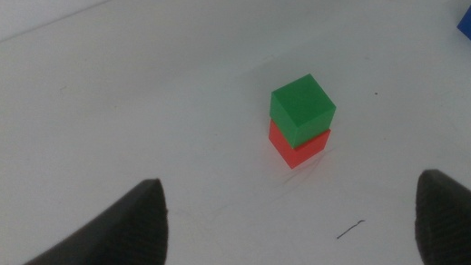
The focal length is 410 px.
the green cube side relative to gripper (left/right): right
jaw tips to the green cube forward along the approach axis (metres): 0.284
